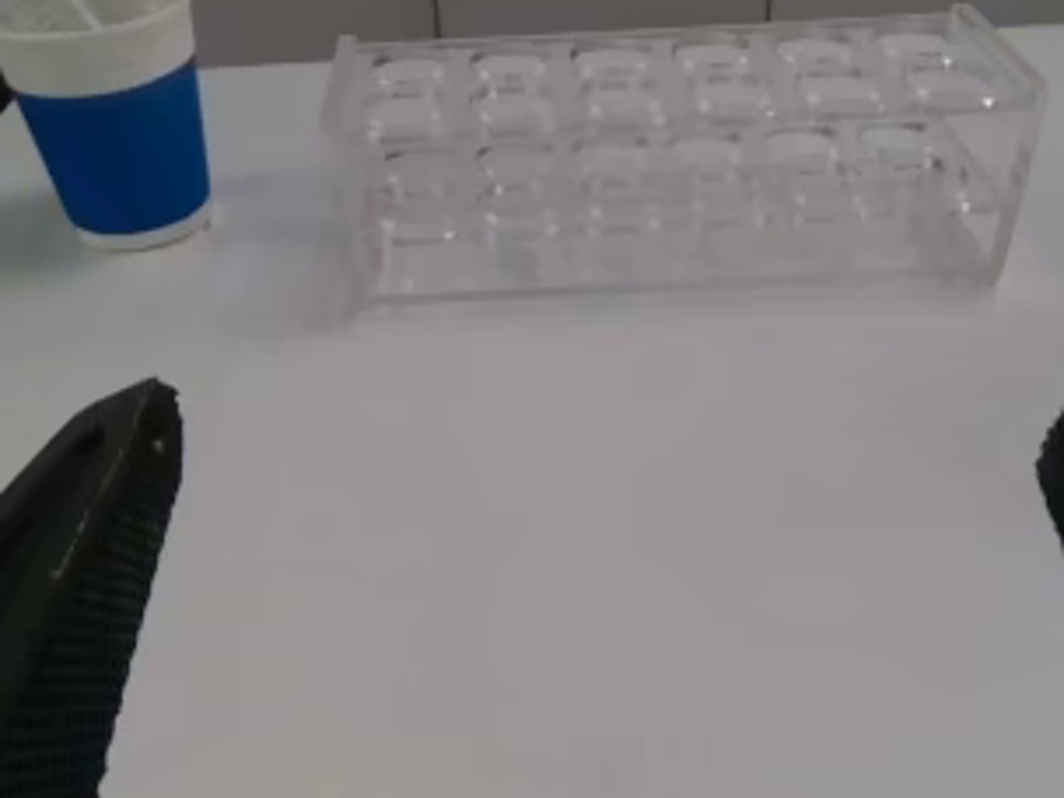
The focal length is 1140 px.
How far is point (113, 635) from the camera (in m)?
0.100
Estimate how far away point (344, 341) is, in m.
0.401
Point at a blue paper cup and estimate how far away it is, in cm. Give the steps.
Pixel: (99, 82)
Endpoints: (35, 145), (195, 75)
Size in the image = √((195 - 35)² + (145 - 75)²) = 175 px
Real size ≈ 6.6 cm
Depth = focal length × real size / size in the image = 1140 × 6.6 / 175 = 43.0 cm
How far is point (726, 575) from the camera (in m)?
0.308
